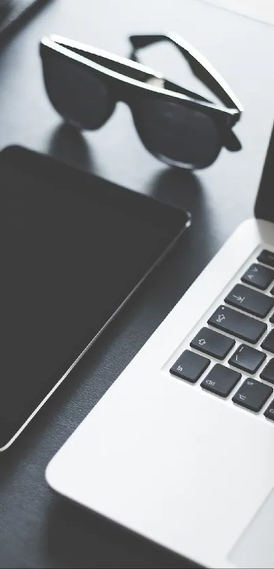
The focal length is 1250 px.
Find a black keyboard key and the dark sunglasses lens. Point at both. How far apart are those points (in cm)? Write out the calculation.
Black keyboard key: at (237, 324), depth ≈ 66.2 cm
Dark sunglasses lens: at (177, 133), depth ≈ 76.8 cm
Difference in the image plane ≈ 11.8 cm
Depth difference = 76.8 - 66.2 = 10.6 cm
Distance = √(difference in the image plane² + depth difference²) = √(11.8² + 10.6²) = 15.9 cm
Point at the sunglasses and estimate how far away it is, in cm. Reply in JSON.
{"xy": [145, 95], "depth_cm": 76.2}
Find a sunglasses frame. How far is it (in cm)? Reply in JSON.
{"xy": [150, 79], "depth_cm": 78.1}
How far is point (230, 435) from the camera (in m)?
0.62
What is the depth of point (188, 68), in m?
0.84
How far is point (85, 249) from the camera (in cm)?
71.1
